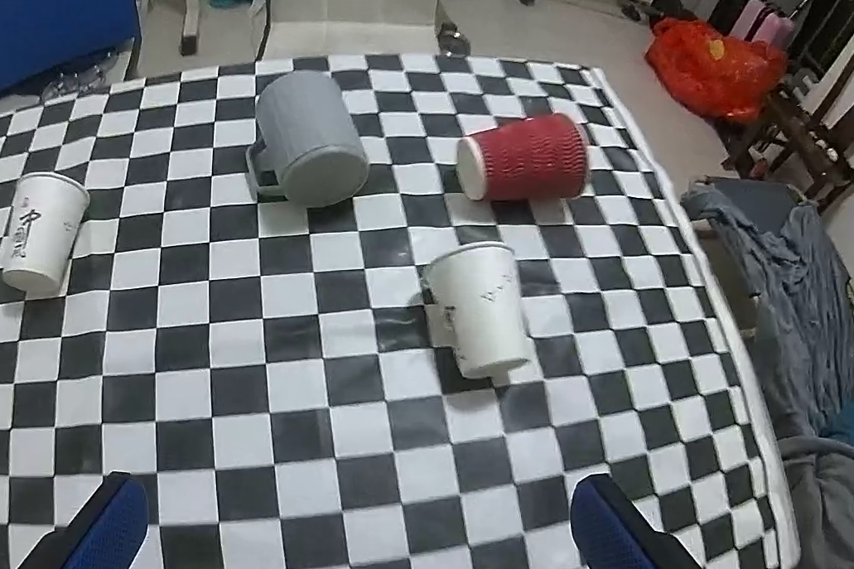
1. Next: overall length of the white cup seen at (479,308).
9.2 centimetres.
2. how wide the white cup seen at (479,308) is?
5.7 centimetres.
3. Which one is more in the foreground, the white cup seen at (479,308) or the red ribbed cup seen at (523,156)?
The white cup.
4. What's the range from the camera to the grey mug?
37.6 centimetres.
